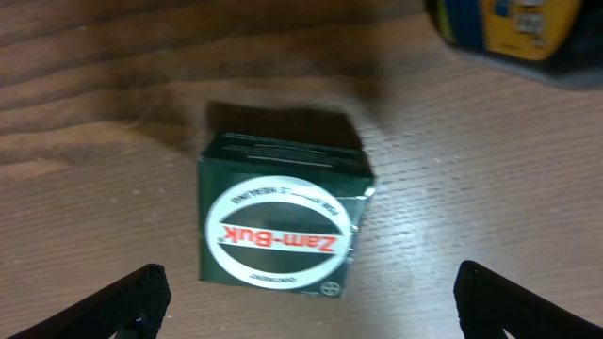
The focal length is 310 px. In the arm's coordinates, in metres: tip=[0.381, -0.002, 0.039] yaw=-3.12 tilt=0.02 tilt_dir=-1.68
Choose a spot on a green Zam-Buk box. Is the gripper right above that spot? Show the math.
Green Zam-Buk box: at (285, 189)
Going straight down, the gripper lands at: (301, 235)
Gap right in the picture ≈ -0.006 m
Gap up in the picture ≈ 0.020 m
Picture right, in the arm's axes = (cos(yaw), sin(yaw)) = (cos(-3.12), sin(-3.12)) = (-1.000, -0.022)
Picture up, in the arm's axes = (-sin(yaw), cos(yaw)) = (0.022, -1.000)
Move = gap right * picture right + gap up * picture up = -0.006 * (-1.000, -0.022) + 0.020 * (0.022, -1.000) = (0.006, -0.020) m
Target = tip + move = (0.381, -0.002) + (0.006, -0.020) = (0.387, -0.022) m
Distance to move = sqrt(0.006^2 + (-0.020)^2) = 0.021 m
Lined up (within 0.02 m)? 0.021 >= 0.02, so no
